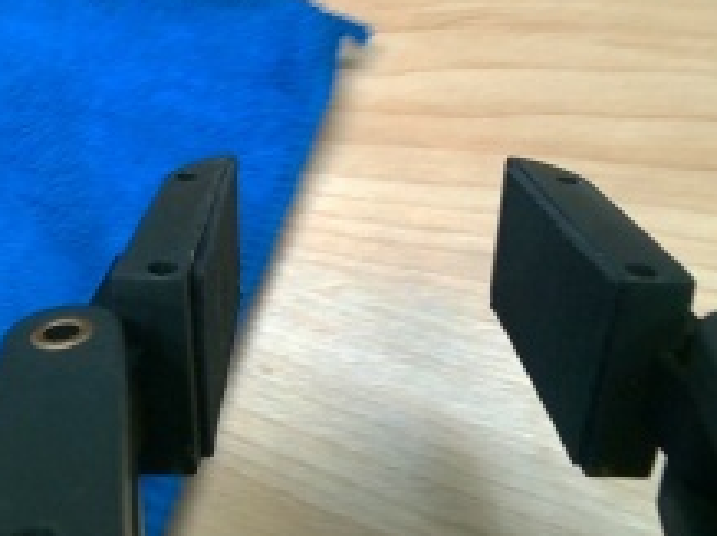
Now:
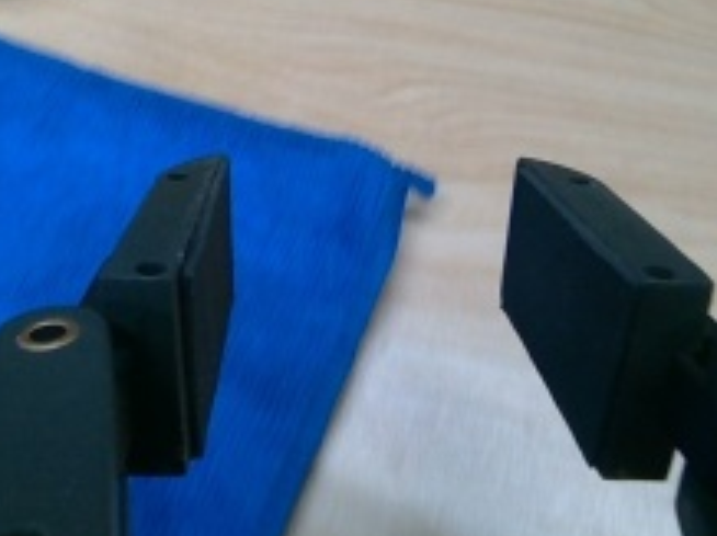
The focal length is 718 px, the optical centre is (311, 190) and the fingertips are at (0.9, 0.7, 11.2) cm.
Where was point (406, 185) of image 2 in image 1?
[339, 31]
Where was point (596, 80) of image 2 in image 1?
out of view
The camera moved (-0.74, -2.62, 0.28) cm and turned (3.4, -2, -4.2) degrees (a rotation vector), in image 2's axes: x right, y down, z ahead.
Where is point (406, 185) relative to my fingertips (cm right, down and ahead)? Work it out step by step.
In image 1: (339, 31)
Lens distortion: small
With the camera's turn undone = (339, 31) rotated by (-3.4, 2, 4.2) degrees = (374, 78)
Shift in y = 78 - 185 = -107 px
Pixels from centre = 78 - 190 = -112 px
Depth = (focal length · move down - pixels from centre · move ahead) / shift = (718 · (-2.62) - (-112) · 0.28) / (-107) = (-1881.16 - (-31.36)) / (-107) = -1849.8 / (-107) = 17.3 cm
Right of the camera = (x - centre x) · depth / focal length = (406 - 311) · 17.3 / 718 = 2.3 cm
Down from the camera = (y - centre y) · depth / focal length = (185 - 190) · 17.3 / 718 = -0.1 cm
Offset = (right, down, depth) - fingertips = (2.3, -0.1, 17.3) - (0.9, 0.7, 11.2) = (1.4, -0.8, 6.1) cm
Between the fingers? no
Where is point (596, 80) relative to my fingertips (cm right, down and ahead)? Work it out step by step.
In image 1: out of view, so can't triangulate
Estimated depth ≈ 21.1 cm
Right of the camera = (x - centre x) · depth / focal length = (596 - 311) · 21.1 / 718 = 8.4 cm
Down from the camera = (y - centre y) · depth / focal length = (80 - 190) · 21.1 / 718 = -3.2 cm
Offset = (right, down, depth) - fingertips = (8.4, -3.2, 21.1) - (0.9, 0.7, 11.2) = (7.5, -3.9, 9.9) cm
Between the fingers? no
